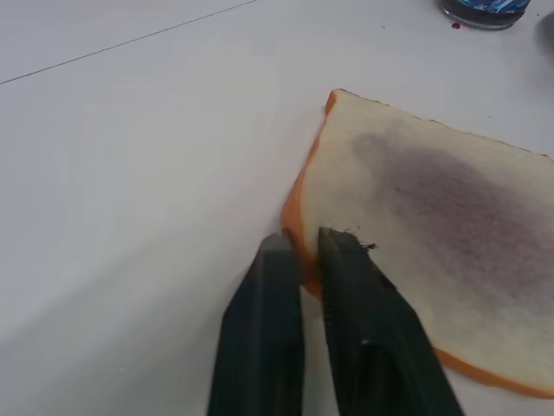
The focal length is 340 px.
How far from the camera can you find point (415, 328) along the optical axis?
6.4cm

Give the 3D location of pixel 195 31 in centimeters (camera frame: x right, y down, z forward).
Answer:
(-4.9, -11.0, 20.8)

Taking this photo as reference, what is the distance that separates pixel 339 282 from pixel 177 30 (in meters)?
0.20

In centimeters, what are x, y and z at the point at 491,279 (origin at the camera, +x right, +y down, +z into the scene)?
(7.0, 2.2, 10.9)

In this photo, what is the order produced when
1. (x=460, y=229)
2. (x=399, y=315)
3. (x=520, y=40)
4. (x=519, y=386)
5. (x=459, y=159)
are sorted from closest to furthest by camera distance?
(x=399, y=315)
(x=519, y=386)
(x=460, y=229)
(x=459, y=159)
(x=520, y=40)

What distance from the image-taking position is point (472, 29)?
23.3cm

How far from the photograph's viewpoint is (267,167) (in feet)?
0.48

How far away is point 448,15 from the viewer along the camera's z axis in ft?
0.76

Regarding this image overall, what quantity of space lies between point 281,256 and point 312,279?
2.5cm

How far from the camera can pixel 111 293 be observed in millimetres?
112

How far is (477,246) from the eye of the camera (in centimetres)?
11.6

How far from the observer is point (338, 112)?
0.505 feet

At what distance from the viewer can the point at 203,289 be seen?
0.11 meters

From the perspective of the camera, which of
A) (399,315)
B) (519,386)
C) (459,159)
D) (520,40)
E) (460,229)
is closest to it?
(399,315)

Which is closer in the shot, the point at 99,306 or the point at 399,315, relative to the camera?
the point at 399,315

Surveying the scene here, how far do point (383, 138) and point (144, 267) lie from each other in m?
0.11

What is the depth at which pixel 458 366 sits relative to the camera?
9.7 centimetres

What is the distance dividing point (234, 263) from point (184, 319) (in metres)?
0.02

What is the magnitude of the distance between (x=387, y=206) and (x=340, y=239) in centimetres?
4.1

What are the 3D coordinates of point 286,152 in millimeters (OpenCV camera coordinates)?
(5, -26, 151)

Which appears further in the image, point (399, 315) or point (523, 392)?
point (523, 392)

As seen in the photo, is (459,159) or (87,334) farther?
(459,159)

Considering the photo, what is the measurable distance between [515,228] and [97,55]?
219 millimetres
